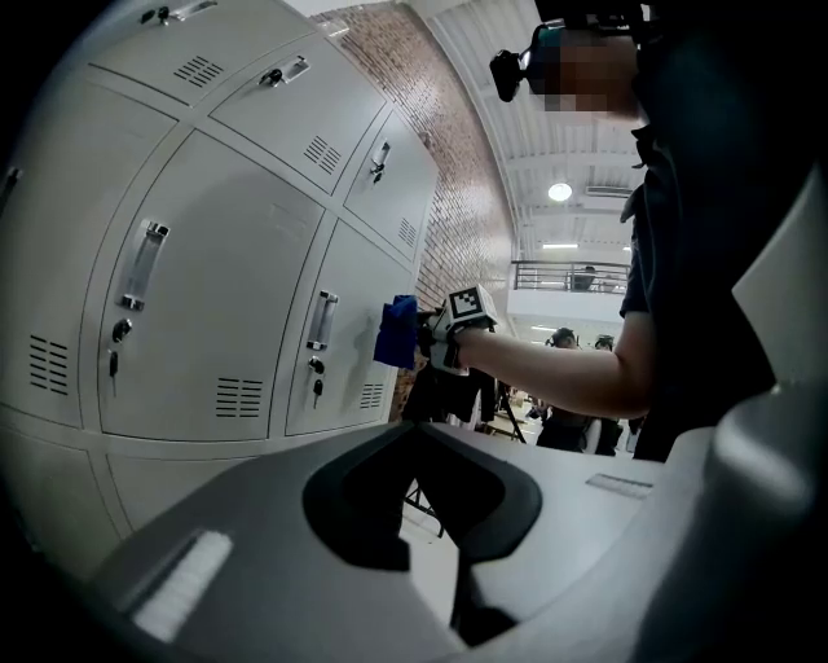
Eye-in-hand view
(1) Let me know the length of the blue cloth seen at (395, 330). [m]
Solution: Maybe 0.155 meters.
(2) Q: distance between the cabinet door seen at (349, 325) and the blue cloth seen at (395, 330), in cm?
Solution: About 9.6 centimeters, straight-line.
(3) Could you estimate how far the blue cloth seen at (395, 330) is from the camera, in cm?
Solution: It's about 41.8 centimeters away.
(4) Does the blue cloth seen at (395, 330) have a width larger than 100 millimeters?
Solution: No
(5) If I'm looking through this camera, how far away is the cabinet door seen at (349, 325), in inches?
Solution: Looks like 15.4 inches.
